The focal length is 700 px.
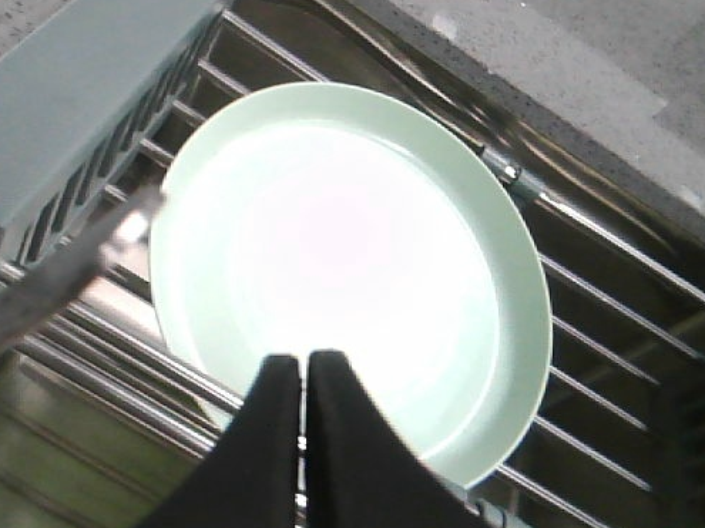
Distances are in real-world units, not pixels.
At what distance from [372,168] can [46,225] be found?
16.5 centimetres

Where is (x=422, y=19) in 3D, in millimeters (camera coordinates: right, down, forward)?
(37, -131, 371)

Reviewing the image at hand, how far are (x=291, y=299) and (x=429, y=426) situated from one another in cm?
7.9

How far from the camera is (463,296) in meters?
0.336

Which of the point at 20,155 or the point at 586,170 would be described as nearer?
the point at 20,155

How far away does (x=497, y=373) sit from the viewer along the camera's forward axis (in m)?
0.322

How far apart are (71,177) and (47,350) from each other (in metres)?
0.058

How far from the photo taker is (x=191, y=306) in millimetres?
271

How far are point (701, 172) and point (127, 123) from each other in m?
0.344

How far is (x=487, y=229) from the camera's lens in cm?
34.7

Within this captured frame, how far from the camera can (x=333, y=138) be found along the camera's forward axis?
0.335 m

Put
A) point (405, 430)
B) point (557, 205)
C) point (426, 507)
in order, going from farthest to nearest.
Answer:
point (557, 205), point (405, 430), point (426, 507)

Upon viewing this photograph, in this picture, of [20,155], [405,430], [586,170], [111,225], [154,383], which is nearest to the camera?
[111,225]

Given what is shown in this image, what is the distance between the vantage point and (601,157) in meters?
0.395

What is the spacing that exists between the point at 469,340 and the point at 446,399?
0.031 m

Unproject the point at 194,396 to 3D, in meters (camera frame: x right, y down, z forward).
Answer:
(-0.051, 0.043, 0.227)

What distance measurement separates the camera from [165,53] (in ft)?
0.834

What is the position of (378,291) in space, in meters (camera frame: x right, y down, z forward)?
(0.012, 0.012, 0.320)

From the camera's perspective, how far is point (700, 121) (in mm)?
480

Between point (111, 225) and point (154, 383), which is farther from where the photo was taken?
point (154, 383)

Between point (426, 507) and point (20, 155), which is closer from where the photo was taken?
point (426, 507)

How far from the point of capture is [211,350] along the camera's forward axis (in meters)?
0.269

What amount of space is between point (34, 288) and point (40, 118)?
0.110 metres
